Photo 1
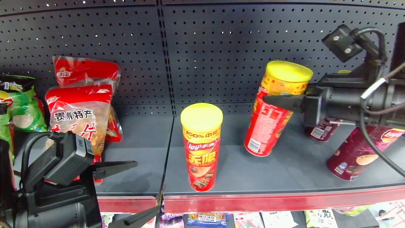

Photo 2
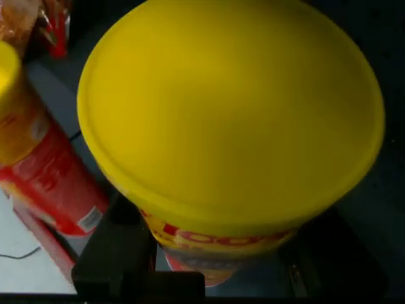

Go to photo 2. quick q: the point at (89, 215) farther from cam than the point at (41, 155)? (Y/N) Y
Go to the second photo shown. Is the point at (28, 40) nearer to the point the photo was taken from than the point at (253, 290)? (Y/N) N
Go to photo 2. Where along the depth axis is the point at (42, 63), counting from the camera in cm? 45.1 centimeters
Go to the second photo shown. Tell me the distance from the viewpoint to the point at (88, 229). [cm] 27.7 centimeters
